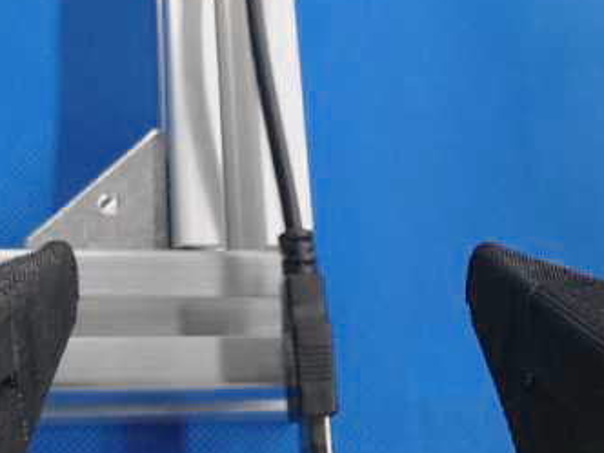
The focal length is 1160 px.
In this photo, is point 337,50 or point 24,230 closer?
point 24,230

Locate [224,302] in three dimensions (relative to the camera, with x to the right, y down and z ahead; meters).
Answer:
(-0.016, 0.016, 0.237)

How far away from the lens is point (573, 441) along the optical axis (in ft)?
0.427

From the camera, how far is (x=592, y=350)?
0.111 meters

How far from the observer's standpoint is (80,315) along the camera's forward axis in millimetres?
230

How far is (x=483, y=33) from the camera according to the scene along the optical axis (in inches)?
12.14

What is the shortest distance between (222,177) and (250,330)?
1.37 inches

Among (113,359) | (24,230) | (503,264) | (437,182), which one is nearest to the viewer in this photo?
(503,264)

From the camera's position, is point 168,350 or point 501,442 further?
point 501,442

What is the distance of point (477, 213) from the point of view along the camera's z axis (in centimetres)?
28.5

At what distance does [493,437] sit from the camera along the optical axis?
10.29 inches

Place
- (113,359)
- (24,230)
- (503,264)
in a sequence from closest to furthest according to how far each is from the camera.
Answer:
(503,264)
(113,359)
(24,230)

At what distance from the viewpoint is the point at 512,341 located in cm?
14.0

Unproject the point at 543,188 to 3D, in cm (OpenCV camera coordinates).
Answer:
(6.0, -1.0, 29.2)

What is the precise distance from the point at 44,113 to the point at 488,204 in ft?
0.359

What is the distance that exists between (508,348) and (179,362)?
0.101 m

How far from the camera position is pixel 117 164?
24.6 cm

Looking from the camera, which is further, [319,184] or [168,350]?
[319,184]

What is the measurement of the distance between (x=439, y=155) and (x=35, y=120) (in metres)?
0.099

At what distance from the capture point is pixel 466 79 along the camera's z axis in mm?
301

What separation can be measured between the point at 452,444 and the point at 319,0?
0.390ft

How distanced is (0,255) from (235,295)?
4.8 centimetres

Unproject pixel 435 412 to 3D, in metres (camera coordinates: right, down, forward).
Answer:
(0.030, 0.042, 0.261)
